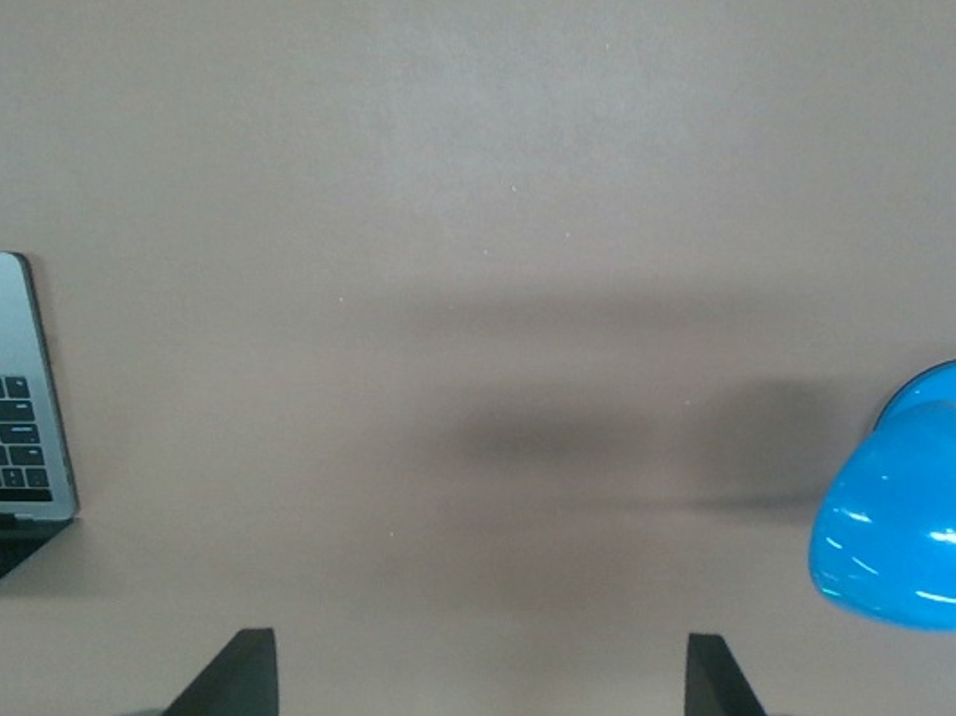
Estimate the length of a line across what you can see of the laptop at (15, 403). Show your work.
Real size ≈ 22.7 cm
Endpoints: (15, 255), (15, 567)
Apparent size = 567 - 255 = 312 px
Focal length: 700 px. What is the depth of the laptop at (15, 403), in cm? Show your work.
Depth = focal length × real size / apparent size = 700 × 22.7 / 312 = 50.9 cm
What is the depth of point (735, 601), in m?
0.576
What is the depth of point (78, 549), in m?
0.570
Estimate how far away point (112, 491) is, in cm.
55.4
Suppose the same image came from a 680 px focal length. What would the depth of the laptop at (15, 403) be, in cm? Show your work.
Depth = focal length × real size / apparent size = 680 × 22.7 / 312 = 49.5 cm
